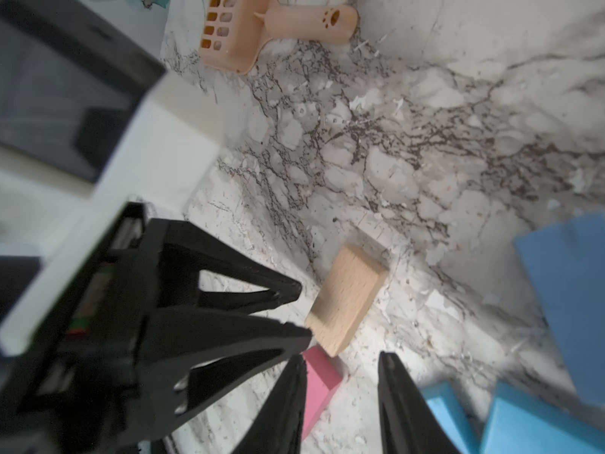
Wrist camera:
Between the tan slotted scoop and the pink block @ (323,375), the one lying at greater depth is the tan slotted scoop.
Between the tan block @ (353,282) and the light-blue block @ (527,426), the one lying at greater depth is the tan block.
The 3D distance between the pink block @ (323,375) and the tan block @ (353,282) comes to 6.4 cm.
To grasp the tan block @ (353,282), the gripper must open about 3.0 cm.
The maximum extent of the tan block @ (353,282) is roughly 6.1 cm.
